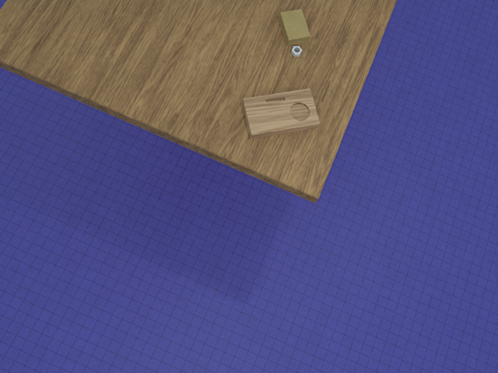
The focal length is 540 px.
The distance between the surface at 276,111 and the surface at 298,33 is 16.2 cm.
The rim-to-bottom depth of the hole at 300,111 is 0.6 cm.
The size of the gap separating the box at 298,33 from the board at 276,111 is 9.9 cm.
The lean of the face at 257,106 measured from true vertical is 90 degrees.
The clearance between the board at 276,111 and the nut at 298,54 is 7.5 cm.
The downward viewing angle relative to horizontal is 71 degrees.
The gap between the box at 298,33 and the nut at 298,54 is 0.7 cm.
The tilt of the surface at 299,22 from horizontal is 0 degrees.
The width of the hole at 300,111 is 3.5 cm.
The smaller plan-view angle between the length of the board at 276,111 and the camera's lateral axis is 13 degrees.
